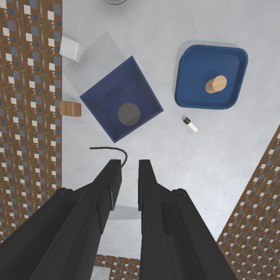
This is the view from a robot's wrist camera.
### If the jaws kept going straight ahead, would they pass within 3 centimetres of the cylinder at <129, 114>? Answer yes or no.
no

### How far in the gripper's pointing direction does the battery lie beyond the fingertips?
19.6 centimetres

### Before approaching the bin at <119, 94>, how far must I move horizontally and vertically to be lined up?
left: 4.7 centimetres, then up: 10.2 centimetres

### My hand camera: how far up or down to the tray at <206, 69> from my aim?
up: 16.1 centimetres

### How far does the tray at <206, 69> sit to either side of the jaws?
right: 17.8 centimetres

